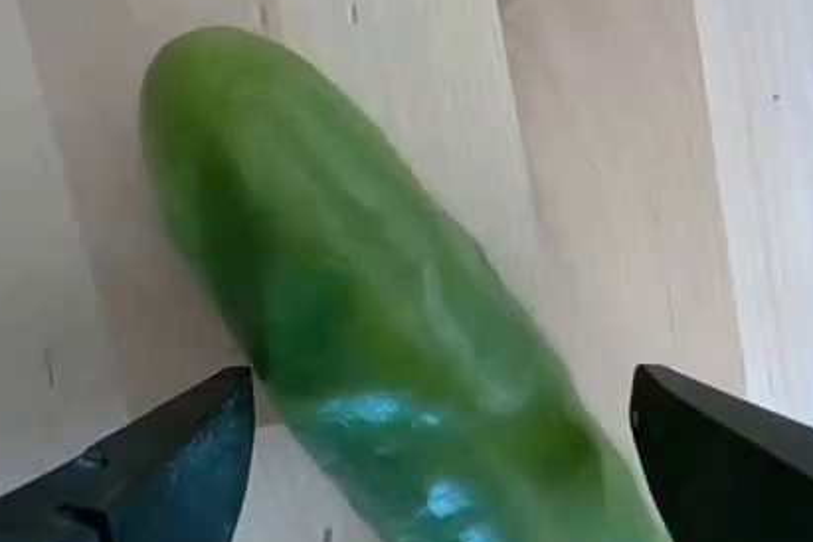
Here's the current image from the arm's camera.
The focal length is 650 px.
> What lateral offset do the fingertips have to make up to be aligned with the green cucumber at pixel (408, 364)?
left by 0.005 metres
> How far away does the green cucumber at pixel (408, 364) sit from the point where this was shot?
0.107 metres
